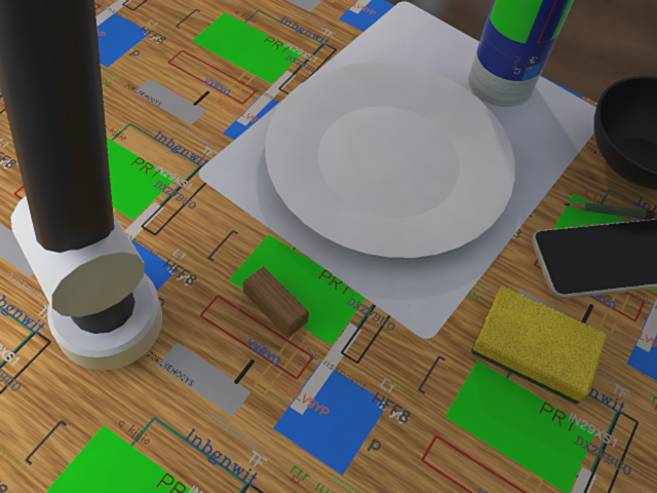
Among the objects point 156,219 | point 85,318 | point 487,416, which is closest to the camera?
point 85,318

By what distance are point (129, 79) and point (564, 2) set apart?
1.507 feet

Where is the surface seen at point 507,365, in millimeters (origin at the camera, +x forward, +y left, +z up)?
(612, -156, -103)

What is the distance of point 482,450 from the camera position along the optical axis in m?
0.581

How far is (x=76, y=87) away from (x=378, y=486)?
37.6 centimetres

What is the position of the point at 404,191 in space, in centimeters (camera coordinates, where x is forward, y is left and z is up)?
(71.3, -7.8, 5.6)

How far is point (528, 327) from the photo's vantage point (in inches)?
24.32

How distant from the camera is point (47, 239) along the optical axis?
464mm

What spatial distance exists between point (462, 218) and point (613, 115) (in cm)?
23.0

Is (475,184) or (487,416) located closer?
(487,416)

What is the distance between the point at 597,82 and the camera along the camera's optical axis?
1.706m

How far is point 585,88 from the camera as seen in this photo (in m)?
1.691

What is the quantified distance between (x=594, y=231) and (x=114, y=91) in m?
0.524

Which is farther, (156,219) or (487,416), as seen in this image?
(156,219)

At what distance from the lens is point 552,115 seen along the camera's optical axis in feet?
2.599

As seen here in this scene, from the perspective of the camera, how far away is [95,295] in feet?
1.645

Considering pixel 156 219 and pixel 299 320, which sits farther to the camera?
pixel 156 219

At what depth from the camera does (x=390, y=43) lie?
0.836m

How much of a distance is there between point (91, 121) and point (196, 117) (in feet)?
1.191

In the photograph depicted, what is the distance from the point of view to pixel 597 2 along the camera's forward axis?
6.139ft

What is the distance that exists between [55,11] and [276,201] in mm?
386

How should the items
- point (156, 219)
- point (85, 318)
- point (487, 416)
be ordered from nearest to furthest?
point (85, 318) → point (487, 416) → point (156, 219)

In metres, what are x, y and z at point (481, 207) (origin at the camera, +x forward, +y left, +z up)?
(0.697, -0.152, 0.038)
